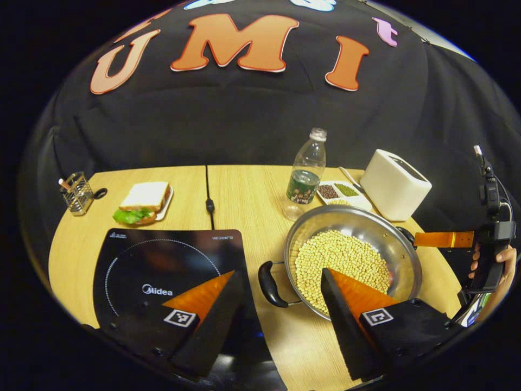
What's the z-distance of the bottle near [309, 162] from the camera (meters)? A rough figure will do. Roughly 0.30 meters from the viewpoint.
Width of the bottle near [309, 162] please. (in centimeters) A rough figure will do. 5 centimeters, roughly.
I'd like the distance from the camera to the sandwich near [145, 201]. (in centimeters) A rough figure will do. Depth: 31 centimeters.
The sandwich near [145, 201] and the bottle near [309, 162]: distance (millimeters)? approx 368 millimeters
